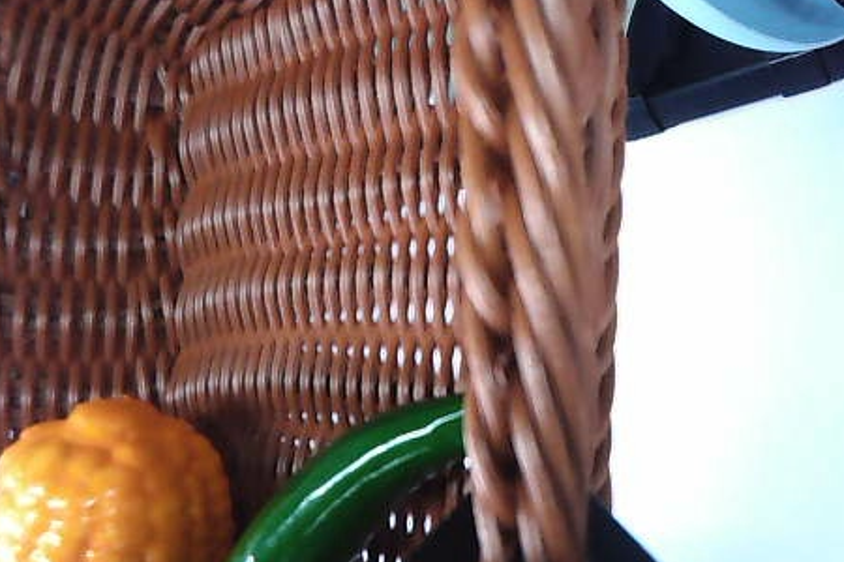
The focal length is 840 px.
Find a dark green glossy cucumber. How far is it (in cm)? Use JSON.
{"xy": [317, 525], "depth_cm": 14.9}
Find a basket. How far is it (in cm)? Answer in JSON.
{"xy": [533, 207], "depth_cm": 9.6}
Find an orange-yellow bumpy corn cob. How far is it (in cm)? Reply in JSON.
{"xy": [102, 534], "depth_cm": 17.5}
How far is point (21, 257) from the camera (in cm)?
22.4
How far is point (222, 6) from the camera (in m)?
0.219
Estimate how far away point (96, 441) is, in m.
0.184
